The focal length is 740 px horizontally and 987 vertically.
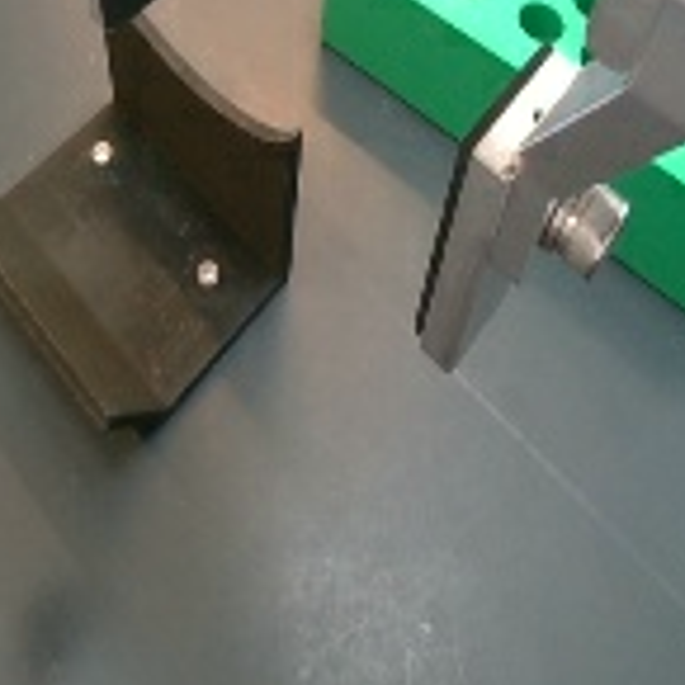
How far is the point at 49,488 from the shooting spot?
289mm

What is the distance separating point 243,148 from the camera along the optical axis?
0.30 meters

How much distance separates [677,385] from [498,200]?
261 mm

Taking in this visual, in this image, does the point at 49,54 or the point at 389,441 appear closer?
the point at 389,441

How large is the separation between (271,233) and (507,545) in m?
0.14

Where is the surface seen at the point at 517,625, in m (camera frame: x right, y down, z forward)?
(0.065, 0.080, 0.295)

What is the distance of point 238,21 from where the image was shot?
40.6 centimetres

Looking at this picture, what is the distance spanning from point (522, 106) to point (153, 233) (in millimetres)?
249

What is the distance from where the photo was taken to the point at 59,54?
0.38 m

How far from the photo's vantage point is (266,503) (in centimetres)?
29.9

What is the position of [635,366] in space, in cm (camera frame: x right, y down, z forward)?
(12.9, 0.7, 34.8)

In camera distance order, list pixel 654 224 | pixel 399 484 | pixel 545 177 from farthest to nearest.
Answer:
pixel 654 224 → pixel 399 484 → pixel 545 177

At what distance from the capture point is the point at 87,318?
0.31 metres

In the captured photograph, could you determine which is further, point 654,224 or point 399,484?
point 654,224

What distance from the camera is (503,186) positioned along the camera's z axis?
0.12 meters

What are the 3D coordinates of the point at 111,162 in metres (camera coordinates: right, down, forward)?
(-0.113, -0.066, 0.347)

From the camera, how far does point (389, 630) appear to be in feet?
0.94

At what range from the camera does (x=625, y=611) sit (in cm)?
30.3

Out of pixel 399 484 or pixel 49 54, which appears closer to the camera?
pixel 399 484

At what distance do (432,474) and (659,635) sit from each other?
0.09m

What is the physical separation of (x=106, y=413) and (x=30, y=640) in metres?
0.07

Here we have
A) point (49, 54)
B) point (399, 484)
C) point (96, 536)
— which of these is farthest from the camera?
point (49, 54)

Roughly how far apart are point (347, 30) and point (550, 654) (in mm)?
244
